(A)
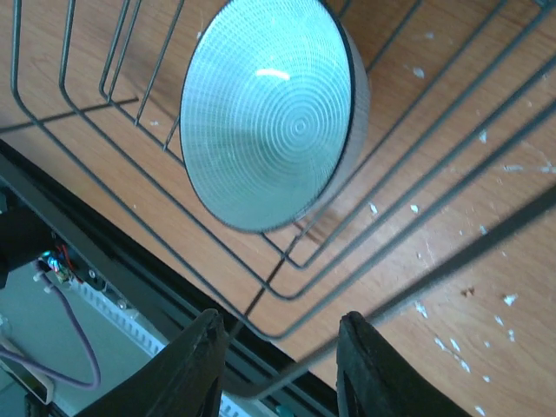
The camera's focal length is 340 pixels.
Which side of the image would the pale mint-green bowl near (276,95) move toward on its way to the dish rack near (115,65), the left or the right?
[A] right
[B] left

B

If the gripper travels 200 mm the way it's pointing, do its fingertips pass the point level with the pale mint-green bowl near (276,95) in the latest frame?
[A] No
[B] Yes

B

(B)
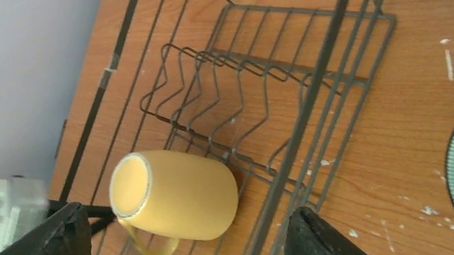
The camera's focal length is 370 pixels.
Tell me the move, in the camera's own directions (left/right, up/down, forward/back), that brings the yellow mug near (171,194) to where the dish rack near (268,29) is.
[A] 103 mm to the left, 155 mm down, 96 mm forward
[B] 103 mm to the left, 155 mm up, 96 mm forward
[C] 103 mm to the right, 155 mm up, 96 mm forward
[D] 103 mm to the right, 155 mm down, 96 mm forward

C

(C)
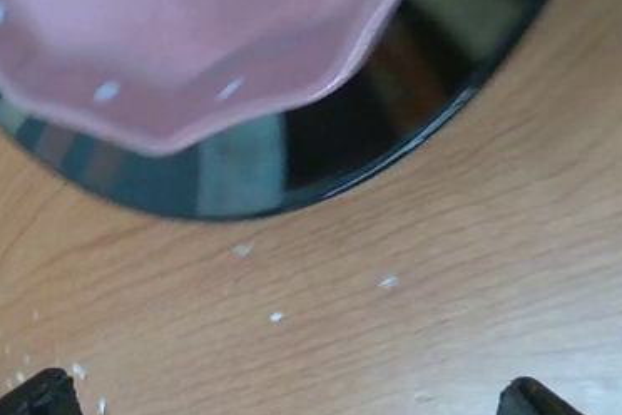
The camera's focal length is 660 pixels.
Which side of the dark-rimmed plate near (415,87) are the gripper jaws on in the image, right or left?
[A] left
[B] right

A

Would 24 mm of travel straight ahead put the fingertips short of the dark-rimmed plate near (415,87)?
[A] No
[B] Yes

B

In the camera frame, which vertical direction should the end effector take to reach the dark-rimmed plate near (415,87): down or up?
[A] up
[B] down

A

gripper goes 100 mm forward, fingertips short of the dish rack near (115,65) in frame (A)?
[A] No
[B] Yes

B

